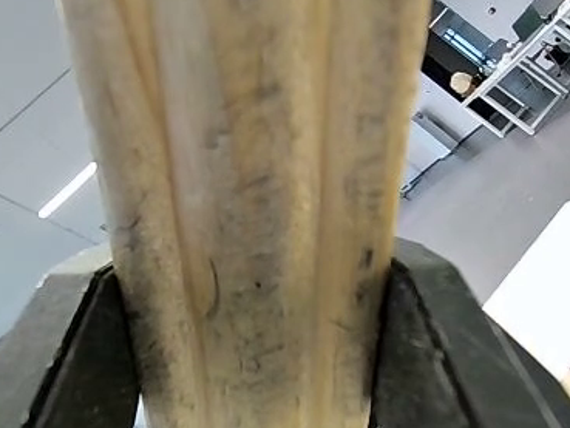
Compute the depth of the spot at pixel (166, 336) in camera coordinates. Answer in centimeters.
7.7
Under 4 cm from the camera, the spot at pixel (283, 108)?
No.
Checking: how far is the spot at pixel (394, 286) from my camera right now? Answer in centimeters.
7.6
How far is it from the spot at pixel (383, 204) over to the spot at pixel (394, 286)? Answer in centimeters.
1.4
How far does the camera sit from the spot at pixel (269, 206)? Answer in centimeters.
6.7
